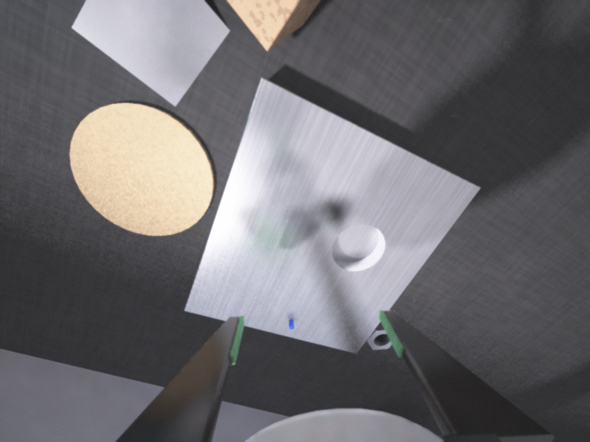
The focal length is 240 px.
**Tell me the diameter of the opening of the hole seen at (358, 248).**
38 millimeters

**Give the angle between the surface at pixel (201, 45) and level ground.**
23 deg

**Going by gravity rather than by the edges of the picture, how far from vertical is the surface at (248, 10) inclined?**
44 deg

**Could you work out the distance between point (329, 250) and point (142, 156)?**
138 millimeters

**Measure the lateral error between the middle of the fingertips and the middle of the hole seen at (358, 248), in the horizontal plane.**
41 millimeters

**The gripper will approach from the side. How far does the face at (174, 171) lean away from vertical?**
90 deg

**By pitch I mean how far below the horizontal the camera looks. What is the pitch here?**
66 deg

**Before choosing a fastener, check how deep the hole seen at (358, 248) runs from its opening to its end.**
12 millimeters

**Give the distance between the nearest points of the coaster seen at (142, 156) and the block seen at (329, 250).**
8 millimeters

